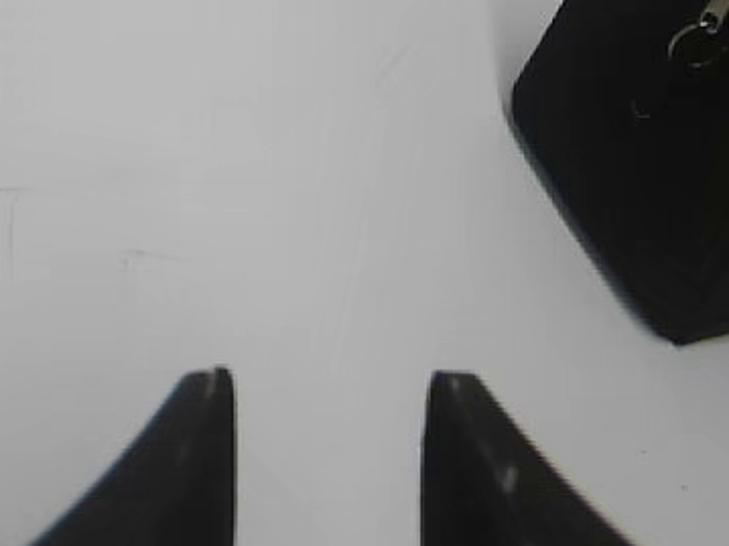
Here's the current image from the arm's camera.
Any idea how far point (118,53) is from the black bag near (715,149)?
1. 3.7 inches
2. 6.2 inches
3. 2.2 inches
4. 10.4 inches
4.
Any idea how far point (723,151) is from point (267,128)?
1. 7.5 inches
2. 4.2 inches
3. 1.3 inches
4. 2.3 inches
1.
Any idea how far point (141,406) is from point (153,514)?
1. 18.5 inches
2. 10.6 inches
2.
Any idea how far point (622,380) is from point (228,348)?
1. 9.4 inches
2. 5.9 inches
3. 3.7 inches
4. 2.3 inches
2.
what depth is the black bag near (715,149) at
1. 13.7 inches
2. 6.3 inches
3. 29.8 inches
1.
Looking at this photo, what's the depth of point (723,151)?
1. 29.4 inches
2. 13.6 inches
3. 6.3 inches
2.
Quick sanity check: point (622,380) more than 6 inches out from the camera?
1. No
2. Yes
2.
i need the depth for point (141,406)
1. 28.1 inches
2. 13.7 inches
2.
